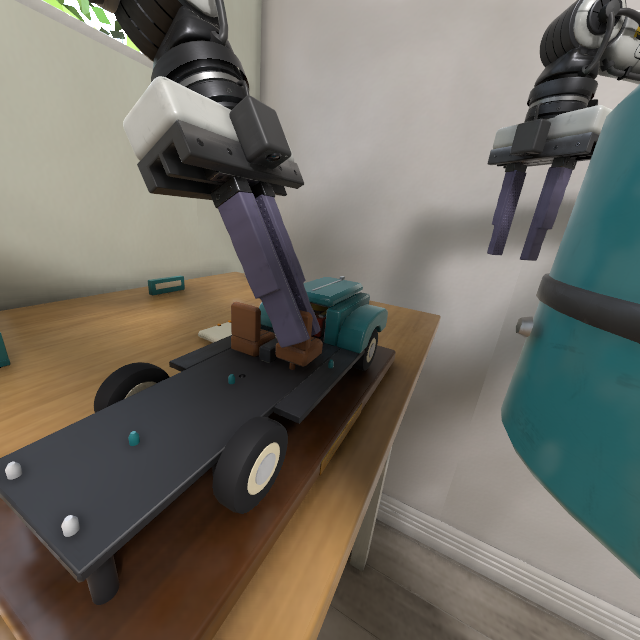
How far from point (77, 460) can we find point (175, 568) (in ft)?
0.240

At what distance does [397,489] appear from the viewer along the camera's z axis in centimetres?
101.0

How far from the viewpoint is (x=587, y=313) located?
2.95 inches

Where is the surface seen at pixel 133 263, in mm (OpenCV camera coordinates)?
(-420, -127, 652)

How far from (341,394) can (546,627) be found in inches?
44.51

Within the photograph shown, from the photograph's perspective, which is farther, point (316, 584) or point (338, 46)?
point (338, 46)

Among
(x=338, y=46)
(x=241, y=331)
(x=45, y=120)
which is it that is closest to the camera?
(x=241, y=331)

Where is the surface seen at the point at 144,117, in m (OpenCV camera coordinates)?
(-0.103, -0.119, 0.170)

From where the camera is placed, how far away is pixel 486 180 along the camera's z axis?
0.670m

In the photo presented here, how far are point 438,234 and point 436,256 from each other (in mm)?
55

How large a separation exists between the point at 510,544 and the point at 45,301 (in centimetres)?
133.4

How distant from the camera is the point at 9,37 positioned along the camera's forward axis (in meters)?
0.421

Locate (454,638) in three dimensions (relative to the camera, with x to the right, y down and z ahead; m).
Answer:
(0.361, 0.854, 0.777)

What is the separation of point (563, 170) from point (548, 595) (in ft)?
3.815

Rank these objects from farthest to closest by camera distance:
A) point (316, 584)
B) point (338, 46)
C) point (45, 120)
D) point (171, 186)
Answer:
point (338, 46) > point (45, 120) > point (171, 186) > point (316, 584)

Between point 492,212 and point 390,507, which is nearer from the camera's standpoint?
point 492,212

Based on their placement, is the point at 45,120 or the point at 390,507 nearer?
the point at 45,120

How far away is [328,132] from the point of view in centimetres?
80.3

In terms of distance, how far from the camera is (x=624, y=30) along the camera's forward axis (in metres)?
0.331

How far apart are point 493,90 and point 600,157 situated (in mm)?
764

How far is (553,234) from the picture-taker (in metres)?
0.640

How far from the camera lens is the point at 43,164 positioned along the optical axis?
484 mm

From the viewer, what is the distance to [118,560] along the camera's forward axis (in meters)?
0.143
